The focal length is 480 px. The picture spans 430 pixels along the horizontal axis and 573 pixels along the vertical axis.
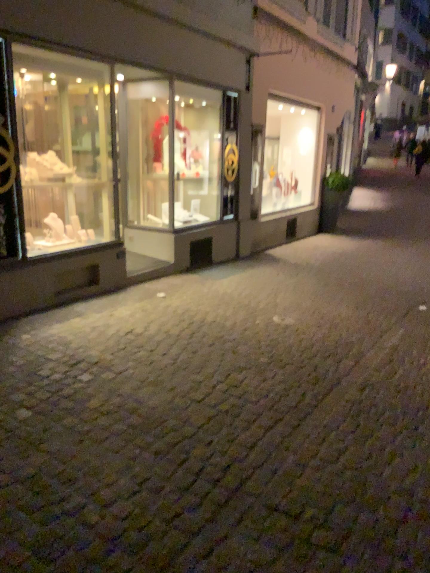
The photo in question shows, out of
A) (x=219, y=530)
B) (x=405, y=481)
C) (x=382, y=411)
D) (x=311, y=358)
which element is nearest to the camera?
(x=219, y=530)

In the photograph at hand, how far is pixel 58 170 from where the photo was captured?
475 centimetres

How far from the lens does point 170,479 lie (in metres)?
2.19

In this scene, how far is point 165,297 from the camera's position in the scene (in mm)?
4980

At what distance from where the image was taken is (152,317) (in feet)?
14.3

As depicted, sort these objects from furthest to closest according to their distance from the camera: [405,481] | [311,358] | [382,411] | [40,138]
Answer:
1. [40,138]
2. [311,358]
3. [382,411]
4. [405,481]

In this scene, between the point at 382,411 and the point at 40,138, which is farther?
the point at 40,138

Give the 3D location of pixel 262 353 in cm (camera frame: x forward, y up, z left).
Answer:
(380, -58, -38)

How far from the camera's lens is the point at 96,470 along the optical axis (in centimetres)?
220

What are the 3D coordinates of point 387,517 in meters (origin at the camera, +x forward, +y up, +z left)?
(2.01, -0.99, -0.73)

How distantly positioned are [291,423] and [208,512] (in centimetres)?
92

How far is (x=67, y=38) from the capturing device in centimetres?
430

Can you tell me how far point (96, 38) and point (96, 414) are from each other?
369 centimetres

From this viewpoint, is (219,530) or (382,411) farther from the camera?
(382,411)

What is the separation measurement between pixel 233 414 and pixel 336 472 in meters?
0.72

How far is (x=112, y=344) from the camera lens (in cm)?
368

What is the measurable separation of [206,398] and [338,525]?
1.20m

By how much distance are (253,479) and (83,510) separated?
78 centimetres

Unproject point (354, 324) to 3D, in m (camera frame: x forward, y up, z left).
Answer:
(4.75, -0.44, -1.38)

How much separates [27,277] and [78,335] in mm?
874

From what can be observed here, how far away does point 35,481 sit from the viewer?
2088 mm

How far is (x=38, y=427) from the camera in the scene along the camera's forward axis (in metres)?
2.50

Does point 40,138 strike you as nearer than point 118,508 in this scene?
No
